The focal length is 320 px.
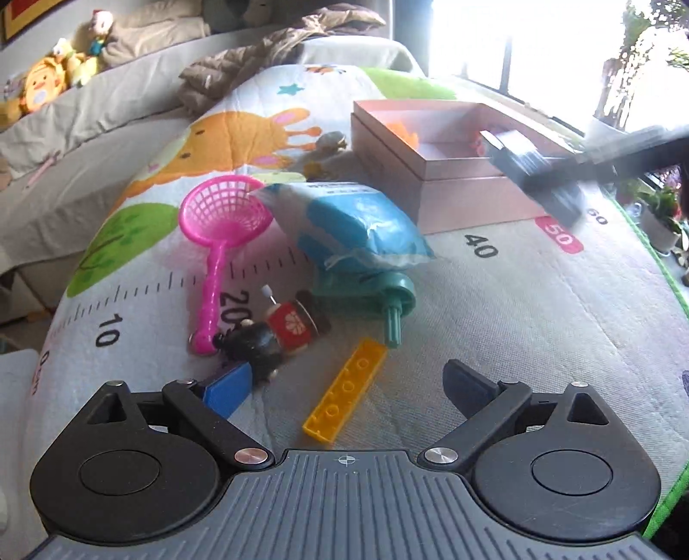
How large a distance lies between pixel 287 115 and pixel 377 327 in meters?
0.411

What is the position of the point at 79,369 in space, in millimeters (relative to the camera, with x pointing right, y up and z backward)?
(-189, -61, -165)

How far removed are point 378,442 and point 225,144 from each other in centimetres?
43.9

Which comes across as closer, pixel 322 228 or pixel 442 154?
pixel 322 228

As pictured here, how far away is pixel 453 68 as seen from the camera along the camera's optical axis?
2.948m

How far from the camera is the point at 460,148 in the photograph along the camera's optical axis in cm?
40.0

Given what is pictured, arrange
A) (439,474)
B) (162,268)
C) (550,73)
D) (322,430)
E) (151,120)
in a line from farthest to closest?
(550,73) → (151,120) → (162,268) → (322,430) → (439,474)

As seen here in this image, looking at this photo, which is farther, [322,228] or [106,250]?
[106,250]

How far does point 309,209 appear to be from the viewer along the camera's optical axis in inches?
7.91

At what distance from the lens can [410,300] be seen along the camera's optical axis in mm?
192

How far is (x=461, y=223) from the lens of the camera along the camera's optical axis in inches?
10.51

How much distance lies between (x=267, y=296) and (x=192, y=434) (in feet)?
0.511

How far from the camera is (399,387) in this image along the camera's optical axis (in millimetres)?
174

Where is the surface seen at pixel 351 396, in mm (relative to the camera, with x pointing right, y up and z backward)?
(3, -58, -160)

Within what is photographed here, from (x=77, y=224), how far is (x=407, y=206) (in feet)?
2.931

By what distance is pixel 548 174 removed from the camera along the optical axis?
0.503 feet

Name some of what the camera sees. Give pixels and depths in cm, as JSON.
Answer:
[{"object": "long handle", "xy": [224, 216], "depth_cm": 26.0}, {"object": "flat yellow studded building brick", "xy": [345, 387], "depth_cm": 16.3}, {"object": "cartoon-printed play mat", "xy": [495, 301], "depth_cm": 21.5}, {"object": "ribbed stem", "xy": [392, 325], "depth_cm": 18.2}]

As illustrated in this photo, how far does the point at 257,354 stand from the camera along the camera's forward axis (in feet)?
0.526
